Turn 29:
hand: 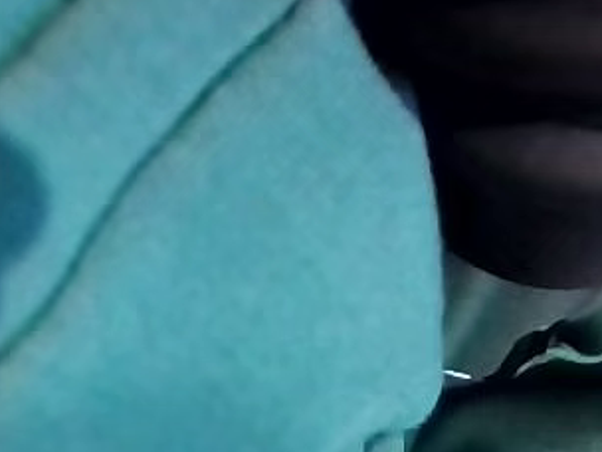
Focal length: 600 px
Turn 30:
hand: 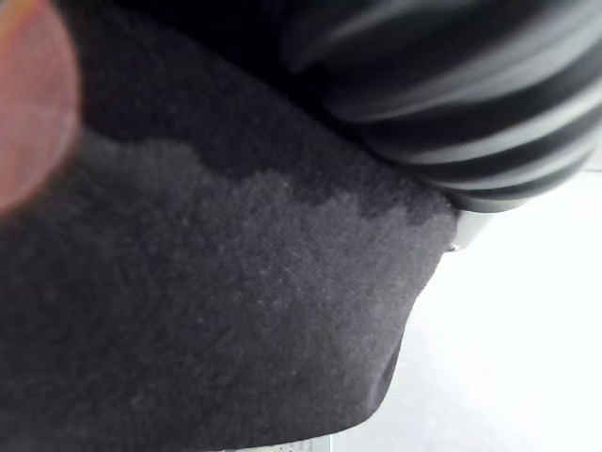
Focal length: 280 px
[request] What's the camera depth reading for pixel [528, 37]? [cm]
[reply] roughly 4.4 cm
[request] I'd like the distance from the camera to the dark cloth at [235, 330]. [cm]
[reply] roughly 7.4 cm
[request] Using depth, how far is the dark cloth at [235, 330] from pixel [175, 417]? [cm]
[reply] roughly 2.3 cm
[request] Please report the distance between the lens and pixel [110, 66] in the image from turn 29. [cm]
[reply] roughly 5.3 cm
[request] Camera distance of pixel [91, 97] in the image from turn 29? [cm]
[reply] roughly 5.3 cm
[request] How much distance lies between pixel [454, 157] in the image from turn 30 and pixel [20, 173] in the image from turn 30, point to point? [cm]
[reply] roughly 9.5 cm
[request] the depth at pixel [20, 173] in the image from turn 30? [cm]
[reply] roughly 6.1 cm
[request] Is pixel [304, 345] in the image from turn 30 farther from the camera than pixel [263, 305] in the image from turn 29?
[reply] yep
